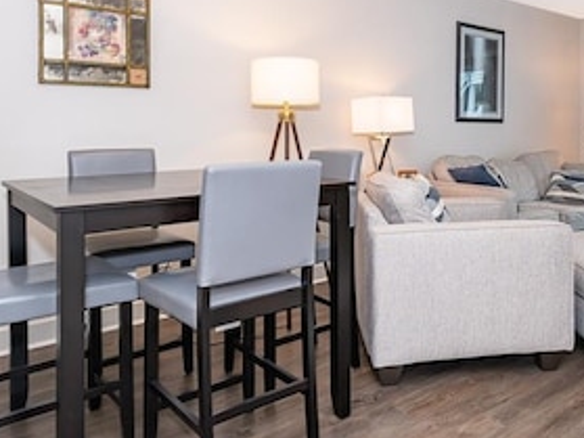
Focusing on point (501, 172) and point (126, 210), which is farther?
point (501, 172)

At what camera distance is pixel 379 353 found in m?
2.50

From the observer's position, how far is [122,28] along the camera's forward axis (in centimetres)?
326

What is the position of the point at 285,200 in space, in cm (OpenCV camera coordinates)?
(0, -7, 183)

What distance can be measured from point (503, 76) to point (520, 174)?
1.02 m

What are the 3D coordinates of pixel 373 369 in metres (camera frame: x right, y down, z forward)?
(0.40, 0.68, 2.68)

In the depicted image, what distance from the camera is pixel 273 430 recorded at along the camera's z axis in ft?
7.48

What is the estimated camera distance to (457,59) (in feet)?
15.8

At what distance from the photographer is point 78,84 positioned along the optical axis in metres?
3.21

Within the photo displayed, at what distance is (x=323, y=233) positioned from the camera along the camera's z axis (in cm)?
297

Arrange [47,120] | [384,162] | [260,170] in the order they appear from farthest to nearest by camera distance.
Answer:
[384,162]
[47,120]
[260,170]

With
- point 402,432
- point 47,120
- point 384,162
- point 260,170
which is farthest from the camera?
point 384,162

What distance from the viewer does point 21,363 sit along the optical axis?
97.3 inches

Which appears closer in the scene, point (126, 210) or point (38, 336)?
point (126, 210)

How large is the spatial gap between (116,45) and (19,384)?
1.74m

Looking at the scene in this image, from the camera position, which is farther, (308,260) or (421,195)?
(421,195)

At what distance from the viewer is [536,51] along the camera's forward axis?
545cm

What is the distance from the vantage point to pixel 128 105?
11.0 ft

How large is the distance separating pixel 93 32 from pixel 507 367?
272 centimetres

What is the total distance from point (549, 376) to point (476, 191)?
1.74 metres

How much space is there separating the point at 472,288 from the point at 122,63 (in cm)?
223

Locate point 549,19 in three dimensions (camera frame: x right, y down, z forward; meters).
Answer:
(2.75, -2.12, 5.54)

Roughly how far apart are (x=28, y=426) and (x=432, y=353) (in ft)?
5.18
